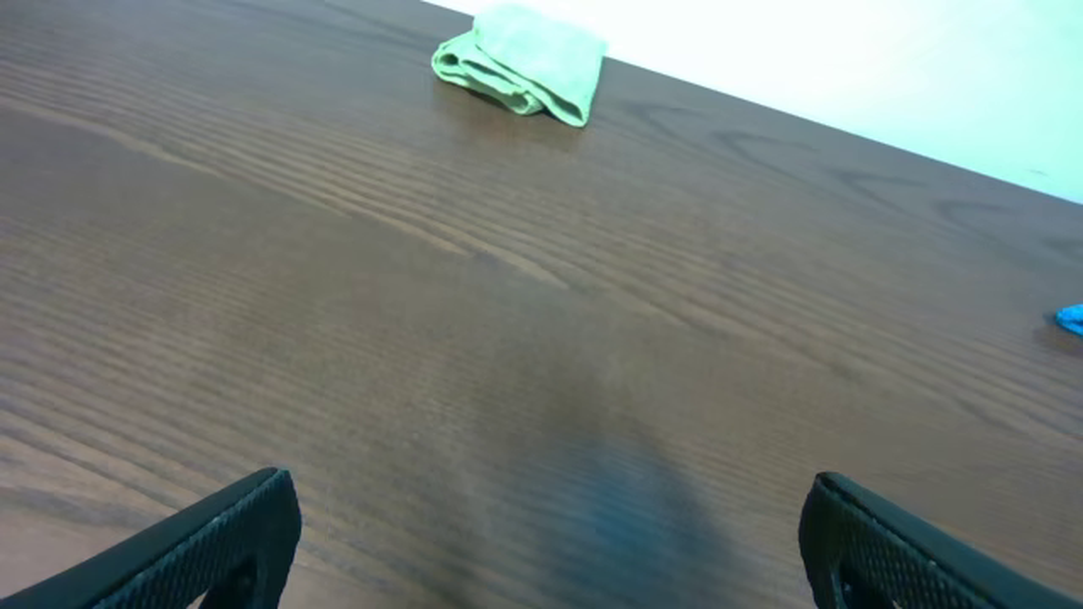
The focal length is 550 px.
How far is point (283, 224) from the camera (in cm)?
31.2
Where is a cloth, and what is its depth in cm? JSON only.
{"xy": [525, 58], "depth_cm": 43.9}
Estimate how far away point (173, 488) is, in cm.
20.7
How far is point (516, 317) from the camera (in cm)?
30.0
